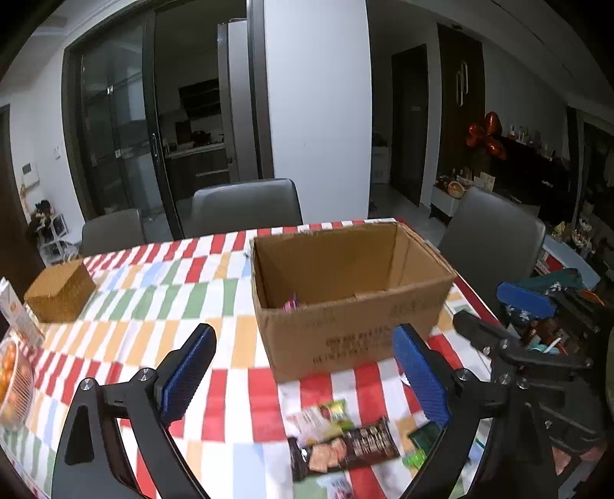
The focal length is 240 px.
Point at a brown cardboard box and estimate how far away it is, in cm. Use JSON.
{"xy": [359, 281], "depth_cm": 40.2}
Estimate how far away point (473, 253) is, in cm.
67.8
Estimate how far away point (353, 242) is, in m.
0.354
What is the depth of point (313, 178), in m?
1.364
